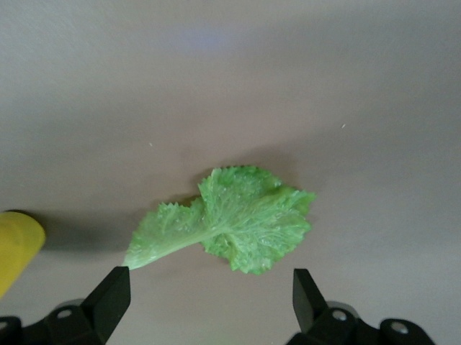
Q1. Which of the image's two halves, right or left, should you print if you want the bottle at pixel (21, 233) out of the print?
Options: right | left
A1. right

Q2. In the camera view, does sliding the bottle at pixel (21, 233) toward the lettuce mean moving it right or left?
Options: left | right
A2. right

